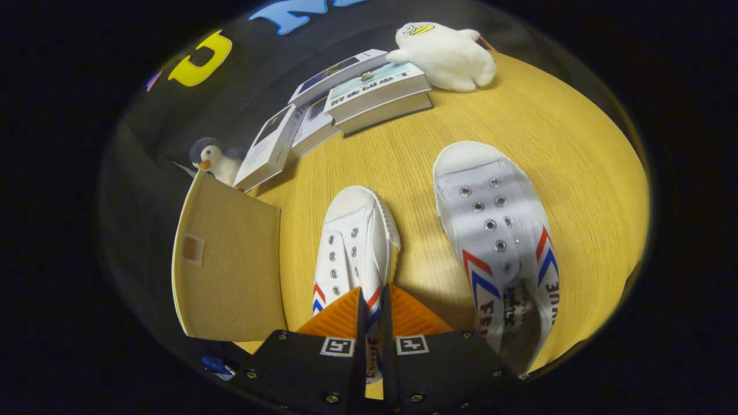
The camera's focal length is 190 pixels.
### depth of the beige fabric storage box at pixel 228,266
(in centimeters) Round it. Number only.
19

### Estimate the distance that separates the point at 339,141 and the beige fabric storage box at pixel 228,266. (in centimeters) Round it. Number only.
30

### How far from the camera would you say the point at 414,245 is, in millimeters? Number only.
192

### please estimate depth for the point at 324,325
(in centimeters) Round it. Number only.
8

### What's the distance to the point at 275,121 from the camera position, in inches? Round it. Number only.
16

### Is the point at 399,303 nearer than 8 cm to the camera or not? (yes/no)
no

